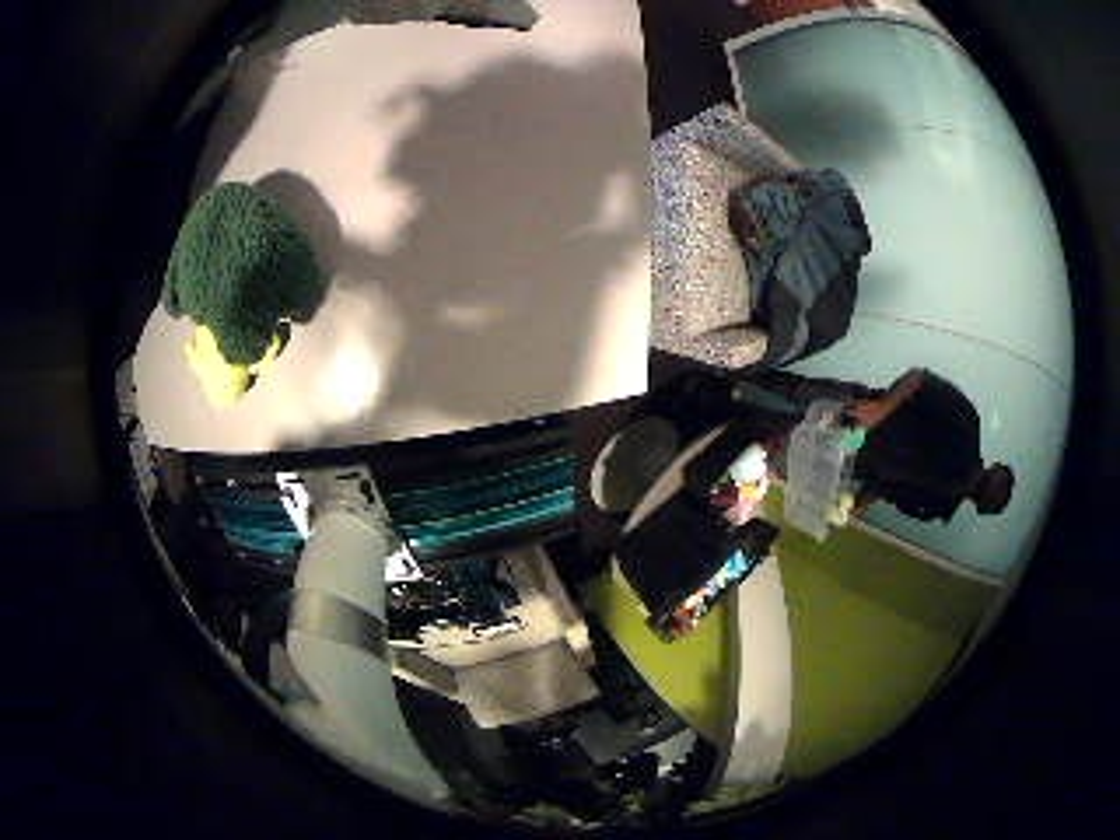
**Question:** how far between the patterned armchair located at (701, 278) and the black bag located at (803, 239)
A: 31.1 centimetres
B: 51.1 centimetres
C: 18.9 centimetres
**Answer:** B: 51.1 centimetres

